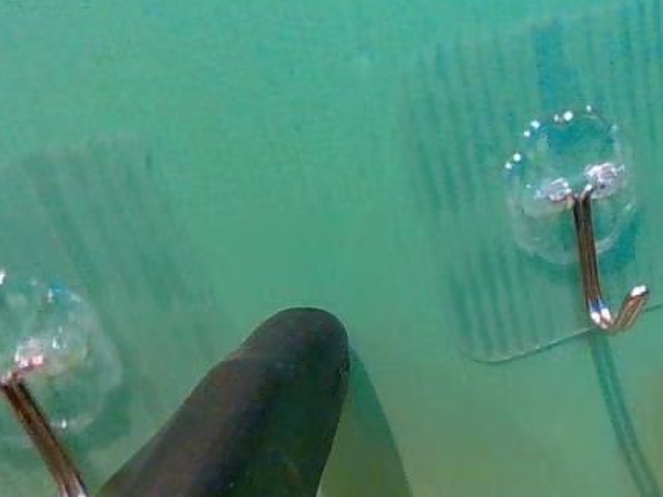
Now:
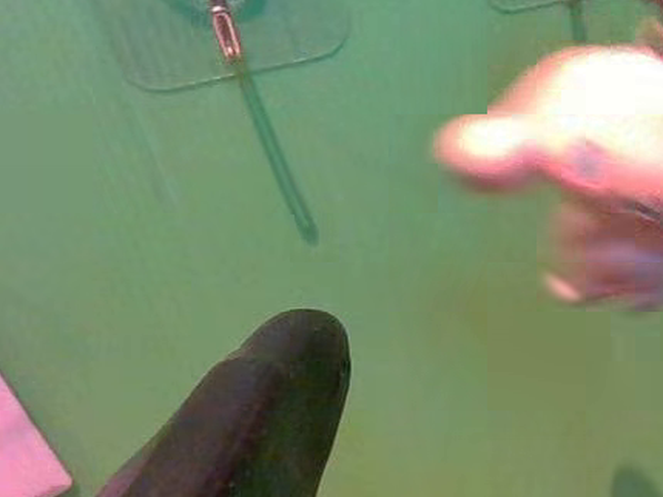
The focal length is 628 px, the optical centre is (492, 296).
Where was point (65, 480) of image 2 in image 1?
out of view
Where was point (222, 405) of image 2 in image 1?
on the gripper
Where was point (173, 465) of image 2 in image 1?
on the gripper
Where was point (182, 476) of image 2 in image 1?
on the gripper
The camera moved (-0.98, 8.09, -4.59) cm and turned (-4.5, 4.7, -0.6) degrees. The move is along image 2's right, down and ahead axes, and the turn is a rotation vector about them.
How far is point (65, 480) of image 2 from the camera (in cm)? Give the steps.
In image 1: out of view, so can't triangulate
Estimated depth ~ 18.0 cm
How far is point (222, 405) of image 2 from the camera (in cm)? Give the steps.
In image 1: it moves with the camera, so can't triangulate
Estimated depth ~ 6.9 cm
